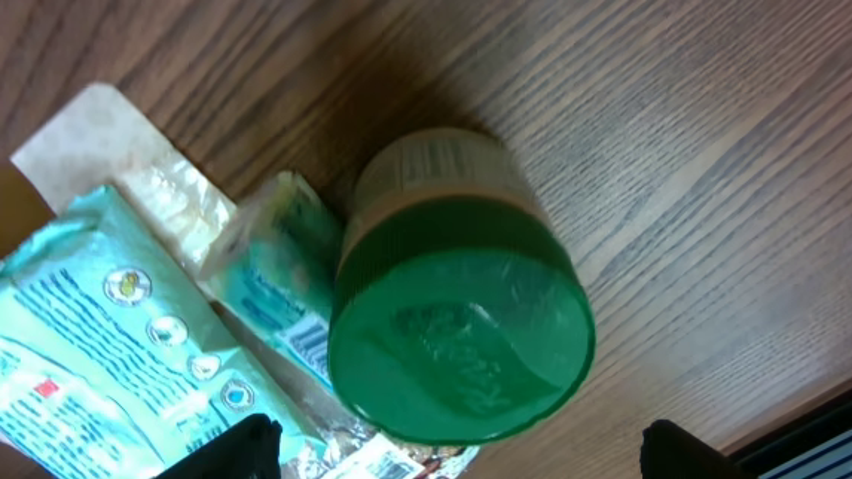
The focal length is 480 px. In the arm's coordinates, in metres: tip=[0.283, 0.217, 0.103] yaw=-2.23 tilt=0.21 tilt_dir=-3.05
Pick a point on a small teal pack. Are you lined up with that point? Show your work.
Small teal pack: at (275, 283)
Going straight down, the gripper lands at: (456, 352)
Gap right in the image: about -0.047 m
Gap up in the image: about 0.002 m
Image right, in the arm's axes = (cos(yaw), sin(yaw)) = (cos(-2.23), sin(-2.23)) = (-0.612, -0.790)
Image up, in the arm's axes = (-sin(yaw), cos(yaw)) = (0.790, -0.612)
Move = gap right * image right + gap up * image up = -0.047 * (-0.612, -0.790) + 0.002 * (0.790, -0.612) = (0.030, 0.036) m
Target = tip + move = (0.283, 0.217) + (0.030, 0.036) = (0.313, 0.253) m
Distance to move = sqrt(0.030^2 + 0.036^2) = 0.047 m
Lined up (within 0.02 m)? 0.047 >= 0.02, so no
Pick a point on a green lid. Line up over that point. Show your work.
Green lid: at (463, 335)
Going straight down, the gripper lands at: (456, 352)
Gap right in the image: about 0.001 m
Gap up in the image: about 0.005 m
Image right, in the arm's axes = (cos(yaw), sin(yaw)) = (cos(-2.23), sin(-2.23)) = (-0.612, -0.790)
Image up, in the arm's axes = (-sin(yaw), cos(yaw)) = (0.790, -0.612)
Move = gap right * image right + gap up * image up = 0.001 * (-0.612, -0.790) + 0.005 * (0.790, -0.612) = (0.003, -0.004) m
Target = tip + move = (0.283, 0.217) + (0.003, -0.004) = (0.286, 0.213) m
Distance to move = sqrt(0.003^2 + (-0.004)^2) = 0.005 m
Already lined up (within 0.02 m)? 0.005 < 0.02, so yes
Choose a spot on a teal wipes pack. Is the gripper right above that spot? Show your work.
Teal wipes pack: at (89, 328)
Going straight down, the gripper lands at: (456, 352)
Gap right in the image: about -0.114 m
Gap up in the image: about -0.021 m, after correcting for the viewing angle (in raw pixels, the point is above the landing spot)
Image right, in the arm's axes = (cos(yaw), sin(yaw)) = (cos(-2.23), sin(-2.23)) = (-0.612, -0.790)
Image up, in the arm's axes = (-sin(yaw), cos(yaw)) = (0.790, -0.612)
Move = gap right * image right + gap up * image up = -0.114 * (-0.612, -0.790) + (-0.021) * (0.790, -0.612) = (0.053, 0.103) m
Target = tip + move = (0.283, 0.217) + (0.053, 0.103) = (0.336, 0.320) m
Distance to move = sqrt(0.053^2 + 0.103^2) = 0.116 m
Lined up (within 0.02 m)? 0.116 >= 0.02, so no
